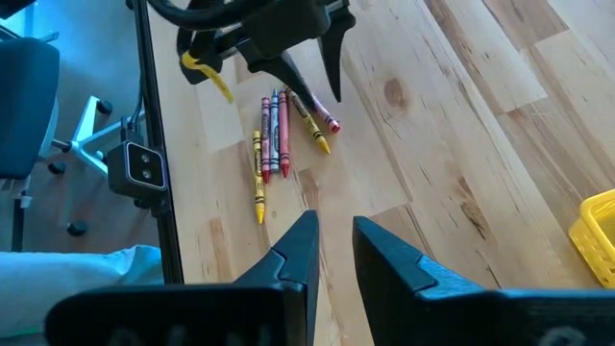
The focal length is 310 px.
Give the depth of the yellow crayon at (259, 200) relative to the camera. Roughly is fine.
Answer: roughly 29 centimeters
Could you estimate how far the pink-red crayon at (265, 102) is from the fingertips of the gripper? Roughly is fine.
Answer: roughly 24 centimeters
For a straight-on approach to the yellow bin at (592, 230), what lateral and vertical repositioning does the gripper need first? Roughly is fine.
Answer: 14 centimeters right, 3 centimeters down
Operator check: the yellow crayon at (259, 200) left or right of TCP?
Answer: left
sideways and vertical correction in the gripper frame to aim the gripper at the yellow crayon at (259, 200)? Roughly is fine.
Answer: 6 centimeters left, 7 centimeters down
